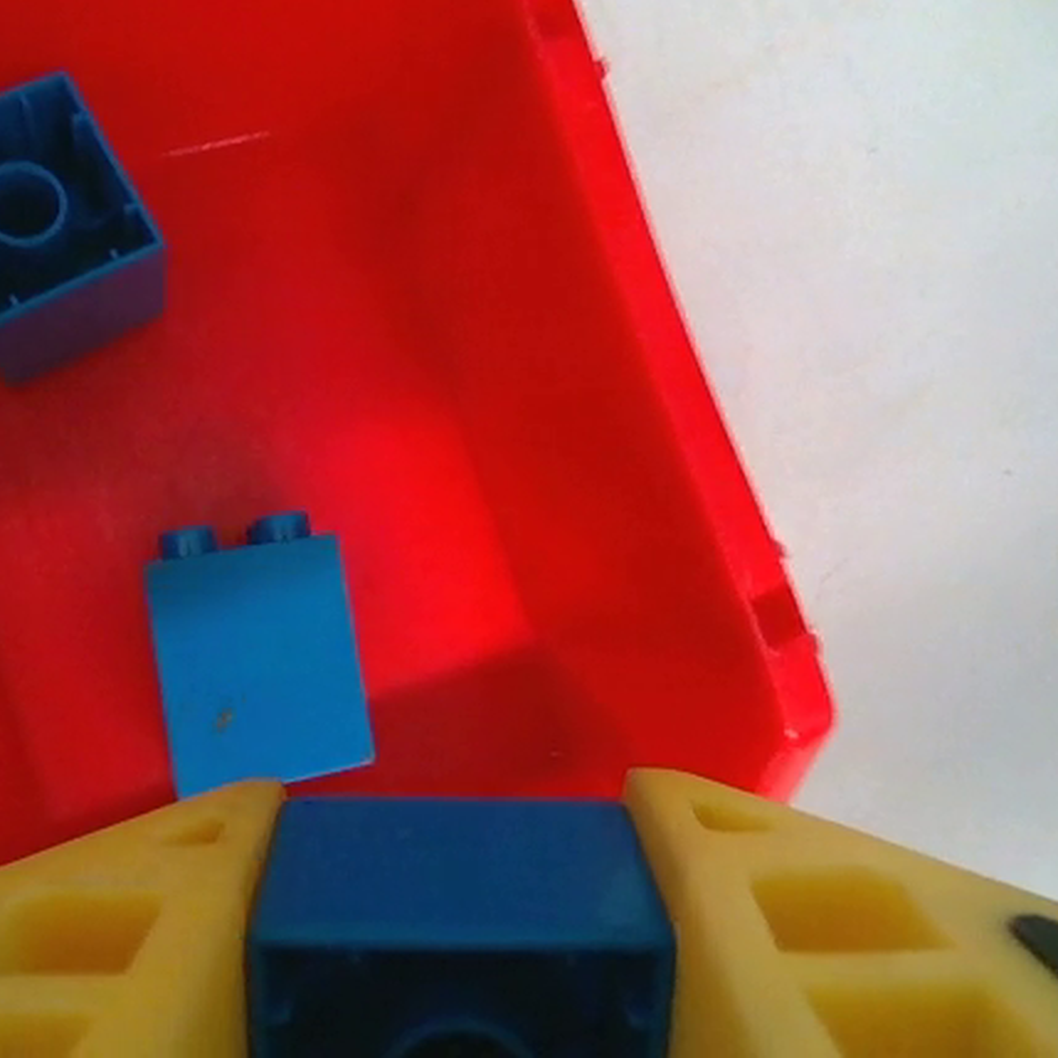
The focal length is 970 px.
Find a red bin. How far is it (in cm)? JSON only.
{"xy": [689, 492], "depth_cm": 13.4}
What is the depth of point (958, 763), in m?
0.23
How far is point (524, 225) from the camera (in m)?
0.15
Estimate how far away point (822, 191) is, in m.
0.24
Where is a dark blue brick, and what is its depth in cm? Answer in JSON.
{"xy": [455, 923], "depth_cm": 6.9}
